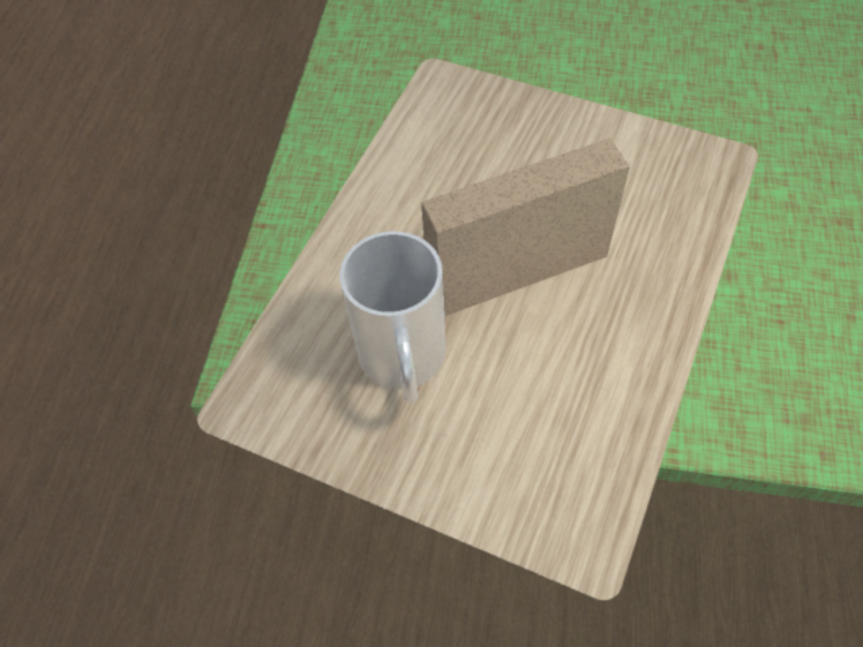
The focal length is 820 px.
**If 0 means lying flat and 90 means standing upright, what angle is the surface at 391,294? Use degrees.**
90

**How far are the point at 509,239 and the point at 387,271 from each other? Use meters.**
0.10

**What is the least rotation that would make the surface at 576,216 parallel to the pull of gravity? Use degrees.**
0

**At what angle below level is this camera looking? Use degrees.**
59

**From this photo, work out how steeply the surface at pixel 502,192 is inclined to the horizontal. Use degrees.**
0

